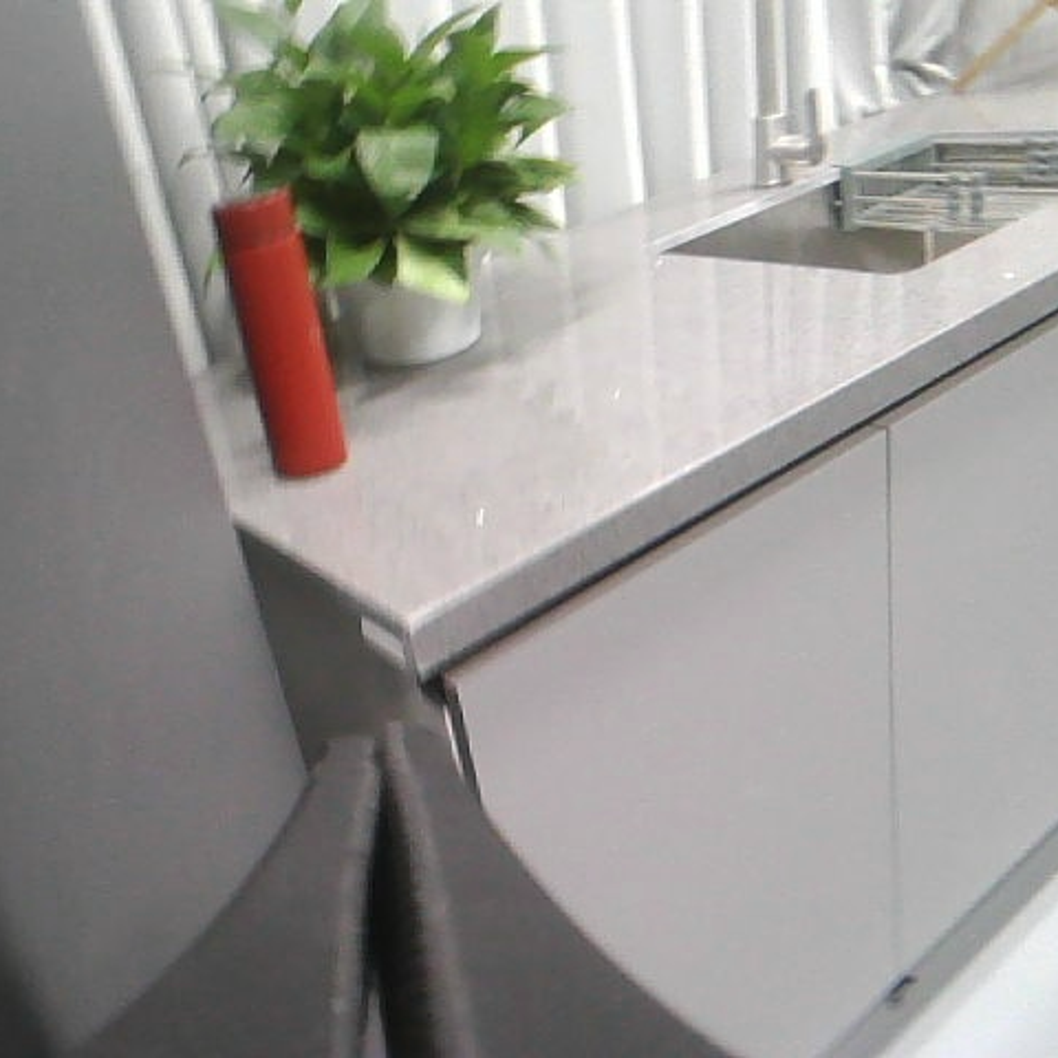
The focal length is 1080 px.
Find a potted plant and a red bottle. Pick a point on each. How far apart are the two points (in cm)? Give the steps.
Potted plant: at (386, 155), depth ≈ 97.6 cm
Red bottle: at (281, 331), depth ≈ 92.4 cm
Offset in the image plane ≈ 19.0 cm
Depth offset = 97.6 − 92.4 = 5.2 cm
Straight-line distance = √(offset in the image plane² + depth offset²) = √(19.0² + 5.2²) = 19.7 cm
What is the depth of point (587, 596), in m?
0.841
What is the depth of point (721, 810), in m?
0.982
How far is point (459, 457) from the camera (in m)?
0.944
